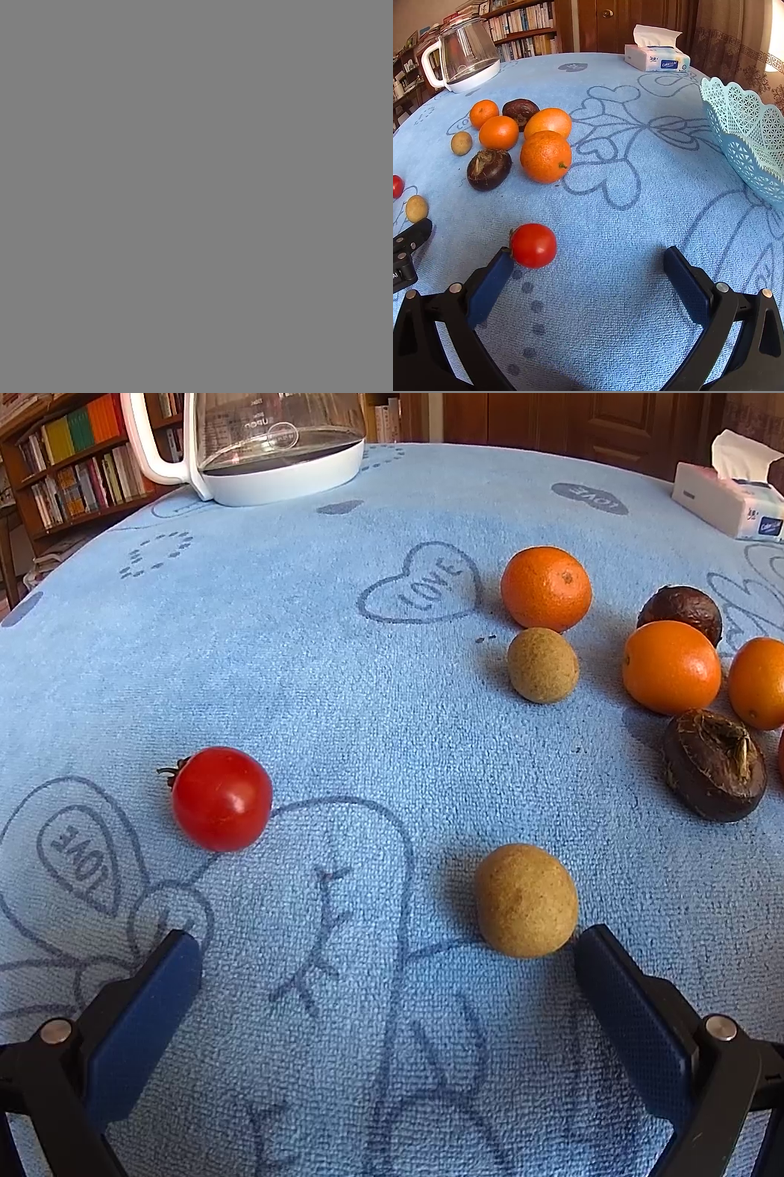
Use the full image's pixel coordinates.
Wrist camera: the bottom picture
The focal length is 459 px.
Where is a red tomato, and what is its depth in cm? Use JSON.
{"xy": [221, 798], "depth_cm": 11.4}
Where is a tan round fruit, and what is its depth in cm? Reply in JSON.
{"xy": [525, 899], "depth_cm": 9.7}
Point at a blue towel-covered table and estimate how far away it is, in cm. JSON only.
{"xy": [363, 682], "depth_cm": 16.6}
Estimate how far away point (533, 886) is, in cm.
9.8
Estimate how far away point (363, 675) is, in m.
0.168
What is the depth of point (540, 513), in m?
0.264
